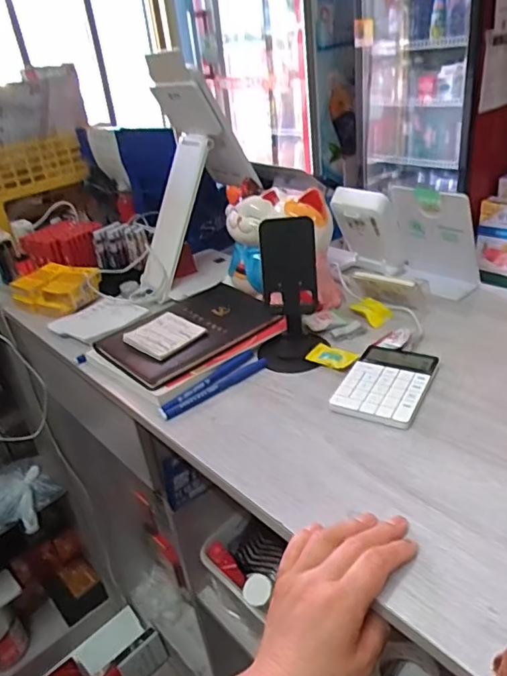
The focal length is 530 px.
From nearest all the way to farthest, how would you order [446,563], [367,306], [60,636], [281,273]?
[446,563]
[281,273]
[367,306]
[60,636]

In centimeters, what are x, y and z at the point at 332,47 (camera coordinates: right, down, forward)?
(32.9, -121.3, 222.3)

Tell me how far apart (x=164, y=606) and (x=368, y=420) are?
2.962ft

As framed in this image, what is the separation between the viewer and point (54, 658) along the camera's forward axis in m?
1.208

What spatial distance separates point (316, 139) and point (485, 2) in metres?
0.794

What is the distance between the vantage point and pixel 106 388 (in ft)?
2.063

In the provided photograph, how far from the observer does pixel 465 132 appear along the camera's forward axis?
6.645 ft

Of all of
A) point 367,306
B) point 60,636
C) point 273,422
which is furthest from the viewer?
point 60,636

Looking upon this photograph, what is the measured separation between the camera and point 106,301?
829 mm

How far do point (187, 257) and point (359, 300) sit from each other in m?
0.290

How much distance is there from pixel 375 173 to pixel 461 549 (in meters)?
2.240

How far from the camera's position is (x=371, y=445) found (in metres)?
0.513

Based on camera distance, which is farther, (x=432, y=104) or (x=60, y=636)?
(x=432, y=104)

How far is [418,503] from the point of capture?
1.465 feet

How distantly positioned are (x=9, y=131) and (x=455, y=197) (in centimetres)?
73.5

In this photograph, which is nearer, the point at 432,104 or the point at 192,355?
the point at 192,355

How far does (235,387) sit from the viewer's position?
61.5 cm

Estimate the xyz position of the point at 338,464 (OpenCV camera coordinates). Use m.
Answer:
(0.080, 0.118, 0.499)

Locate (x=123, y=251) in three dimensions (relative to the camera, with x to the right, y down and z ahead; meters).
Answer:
(-0.221, -0.148, 0.907)

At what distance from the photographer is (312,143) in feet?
7.784

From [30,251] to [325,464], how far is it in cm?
63.0

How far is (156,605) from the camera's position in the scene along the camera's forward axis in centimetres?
120.2

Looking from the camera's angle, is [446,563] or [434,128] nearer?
[446,563]
